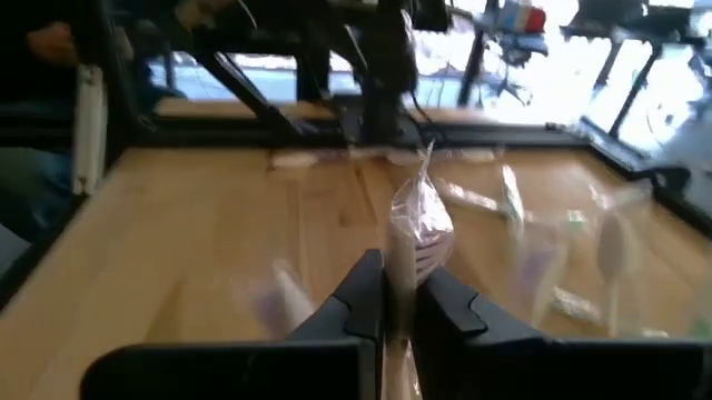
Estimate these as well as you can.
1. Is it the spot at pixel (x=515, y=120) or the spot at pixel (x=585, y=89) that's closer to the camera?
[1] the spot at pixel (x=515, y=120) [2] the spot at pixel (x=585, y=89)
[1]
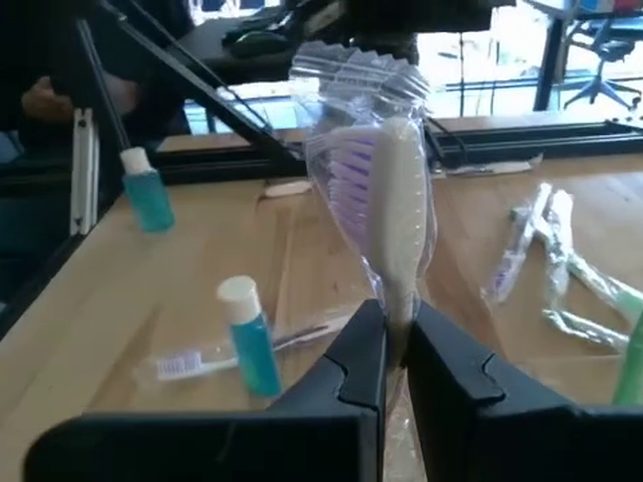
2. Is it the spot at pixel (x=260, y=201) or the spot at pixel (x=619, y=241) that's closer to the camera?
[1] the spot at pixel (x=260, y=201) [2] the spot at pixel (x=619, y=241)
[2]
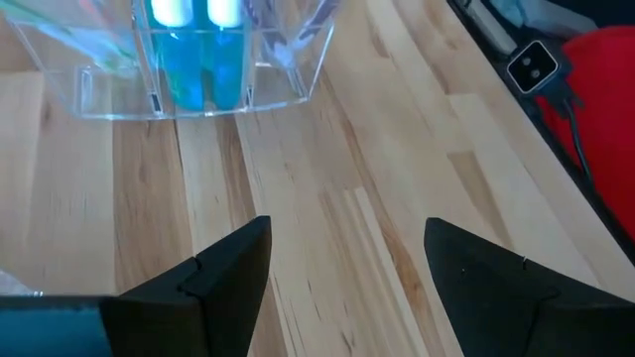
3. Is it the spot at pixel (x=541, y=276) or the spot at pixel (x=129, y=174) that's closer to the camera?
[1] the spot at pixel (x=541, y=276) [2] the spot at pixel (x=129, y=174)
[1]
